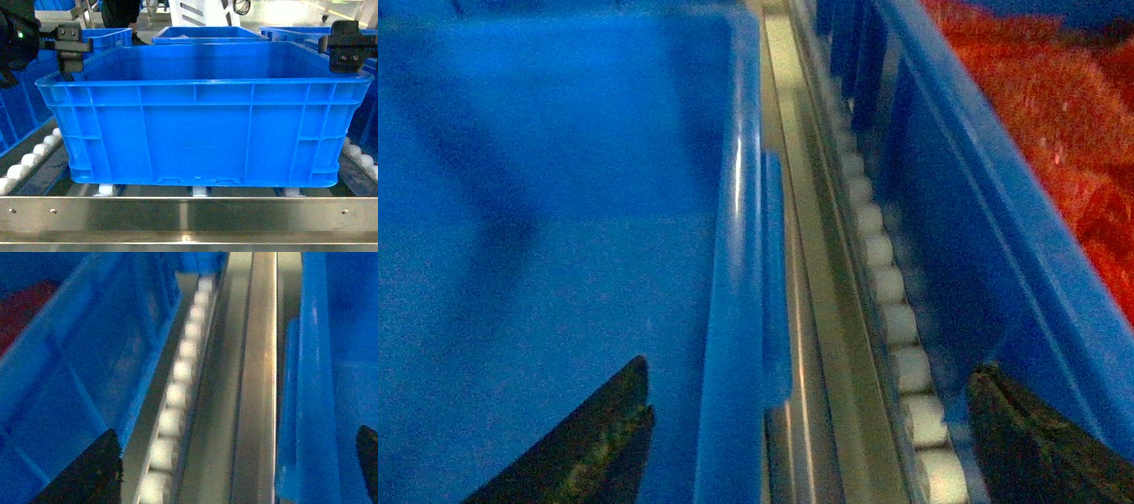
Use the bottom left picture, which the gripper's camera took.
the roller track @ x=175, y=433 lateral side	left
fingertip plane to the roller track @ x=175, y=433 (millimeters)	186
